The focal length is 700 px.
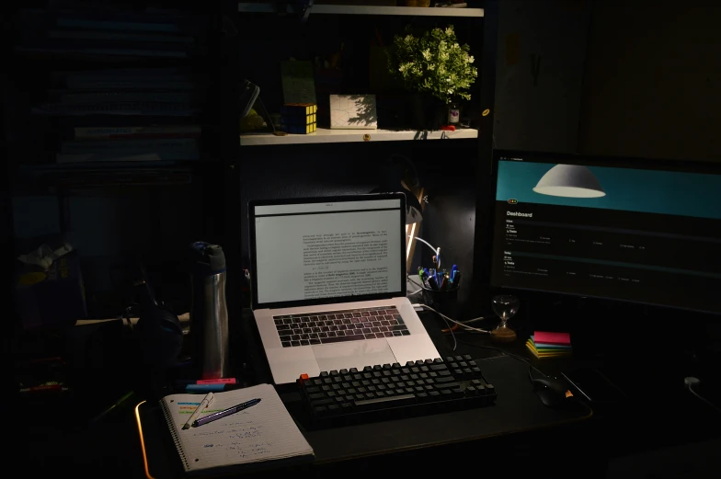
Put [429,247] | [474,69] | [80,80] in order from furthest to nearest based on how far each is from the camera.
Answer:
[429,247] → [474,69] → [80,80]

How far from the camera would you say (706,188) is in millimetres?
1616

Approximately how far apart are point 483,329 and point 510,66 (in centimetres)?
87

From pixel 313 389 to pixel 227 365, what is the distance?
0.81ft

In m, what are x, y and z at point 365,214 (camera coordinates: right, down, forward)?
(0.01, -0.07, 1.86)

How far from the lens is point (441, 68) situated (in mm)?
1771

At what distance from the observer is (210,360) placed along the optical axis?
5.15ft

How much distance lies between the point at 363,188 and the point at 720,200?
101 cm

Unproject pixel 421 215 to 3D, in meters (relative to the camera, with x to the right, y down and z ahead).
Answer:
(0.18, -0.07, 2.07)

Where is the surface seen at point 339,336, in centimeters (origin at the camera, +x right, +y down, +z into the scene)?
(-5, 24, 175)

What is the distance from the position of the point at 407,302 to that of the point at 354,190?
469mm

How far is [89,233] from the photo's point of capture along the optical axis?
1857 millimetres

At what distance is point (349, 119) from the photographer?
182 centimetres

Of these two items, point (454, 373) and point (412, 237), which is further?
point (412, 237)

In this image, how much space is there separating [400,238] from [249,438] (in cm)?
75

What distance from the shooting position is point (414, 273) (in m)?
2.31

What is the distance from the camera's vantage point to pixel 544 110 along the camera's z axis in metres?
2.29

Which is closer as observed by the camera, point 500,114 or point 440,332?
point 440,332

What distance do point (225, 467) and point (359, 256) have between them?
758 millimetres

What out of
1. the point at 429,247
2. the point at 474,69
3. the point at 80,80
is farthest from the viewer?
the point at 429,247

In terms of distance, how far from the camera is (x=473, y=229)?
6.44 ft

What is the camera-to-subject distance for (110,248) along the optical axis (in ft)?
6.20
